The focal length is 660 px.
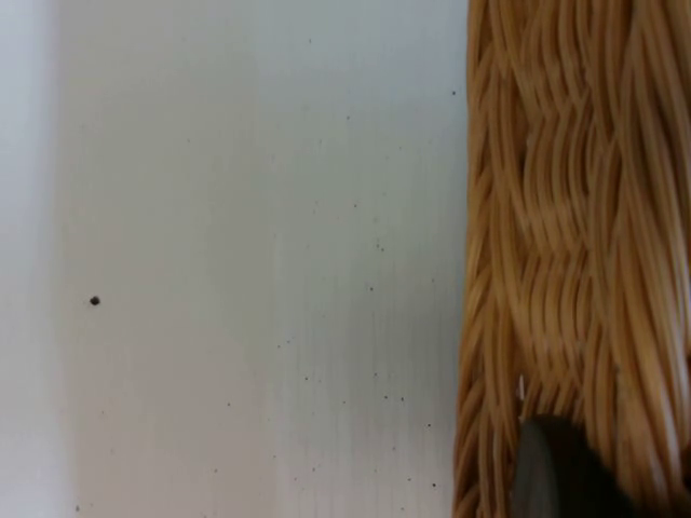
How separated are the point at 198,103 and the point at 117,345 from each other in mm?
71

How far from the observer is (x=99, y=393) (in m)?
0.177

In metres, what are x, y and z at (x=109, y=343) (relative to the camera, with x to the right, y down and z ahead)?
(-0.065, 0.020, 0.179)

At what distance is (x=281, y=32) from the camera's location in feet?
0.653

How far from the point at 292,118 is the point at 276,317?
60 mm

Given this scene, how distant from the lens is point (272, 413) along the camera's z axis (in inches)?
7.55

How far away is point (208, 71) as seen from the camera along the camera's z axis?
0.623 ft

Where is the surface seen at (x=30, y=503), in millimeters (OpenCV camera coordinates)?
(-79, 58, 166)

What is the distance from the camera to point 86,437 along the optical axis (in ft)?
0.573

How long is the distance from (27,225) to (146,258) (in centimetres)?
3.0

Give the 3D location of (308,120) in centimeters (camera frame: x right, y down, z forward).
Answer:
(-1.3, -4.6, 20.1)

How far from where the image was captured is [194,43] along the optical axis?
18.9 centimetres

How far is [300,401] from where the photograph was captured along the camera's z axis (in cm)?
19.5

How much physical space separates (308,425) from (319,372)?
1.6 centimetres

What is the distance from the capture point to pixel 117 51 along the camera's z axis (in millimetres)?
183

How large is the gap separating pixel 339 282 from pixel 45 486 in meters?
0.096

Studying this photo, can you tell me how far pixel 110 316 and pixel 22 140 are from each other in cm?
5.1

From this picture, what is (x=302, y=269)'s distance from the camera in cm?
19.8
